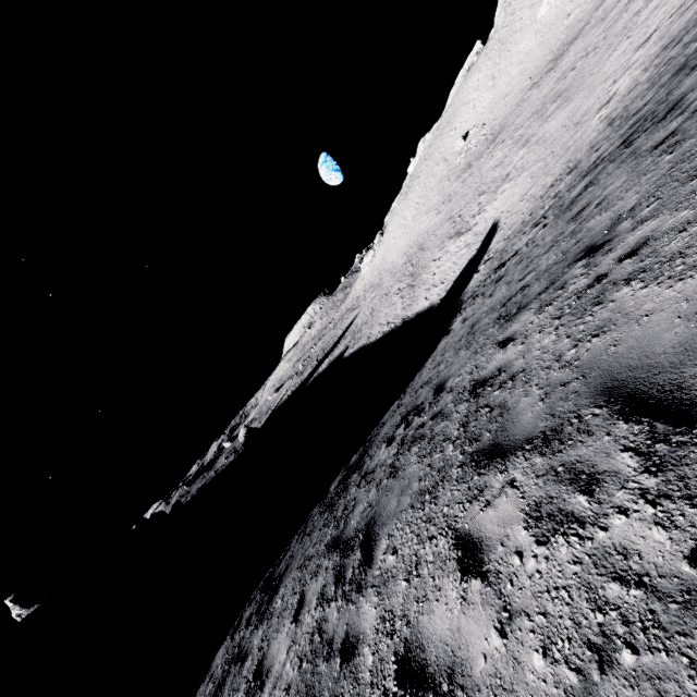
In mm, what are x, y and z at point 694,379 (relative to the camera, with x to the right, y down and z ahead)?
(2318, 208, 2336)

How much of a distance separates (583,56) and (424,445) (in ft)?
134

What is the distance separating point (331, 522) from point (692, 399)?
7.42m

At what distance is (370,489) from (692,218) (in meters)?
6.40

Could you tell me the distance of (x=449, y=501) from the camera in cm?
400

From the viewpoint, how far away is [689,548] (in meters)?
1.78

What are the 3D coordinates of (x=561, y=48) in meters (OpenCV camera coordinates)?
(25.18, -35.49, 41.22)

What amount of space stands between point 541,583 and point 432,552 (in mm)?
1461

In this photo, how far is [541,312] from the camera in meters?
5.76

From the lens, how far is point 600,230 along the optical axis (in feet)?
20.1

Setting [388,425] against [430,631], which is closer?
[430,631]

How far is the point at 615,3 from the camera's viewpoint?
3000cm

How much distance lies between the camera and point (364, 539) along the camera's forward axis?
5.40 metres

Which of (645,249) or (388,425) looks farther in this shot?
(388,425)

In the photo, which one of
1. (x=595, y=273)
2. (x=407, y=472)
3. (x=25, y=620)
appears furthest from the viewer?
(x=25, y=620)

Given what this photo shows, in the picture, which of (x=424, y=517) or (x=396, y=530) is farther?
(x=396, y=530)

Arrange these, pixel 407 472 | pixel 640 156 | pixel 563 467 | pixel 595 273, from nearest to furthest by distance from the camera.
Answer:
pixel 563 467 → pixel 595 273 → pixel 407 472 → pixel 640 156

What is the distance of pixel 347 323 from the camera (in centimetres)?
7950

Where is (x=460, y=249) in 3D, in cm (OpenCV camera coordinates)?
(1161, -1025, 3625)

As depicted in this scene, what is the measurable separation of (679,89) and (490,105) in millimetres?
59808

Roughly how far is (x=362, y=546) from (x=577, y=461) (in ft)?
12.1

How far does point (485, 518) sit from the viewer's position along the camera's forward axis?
328cm

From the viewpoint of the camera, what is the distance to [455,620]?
2.82 m
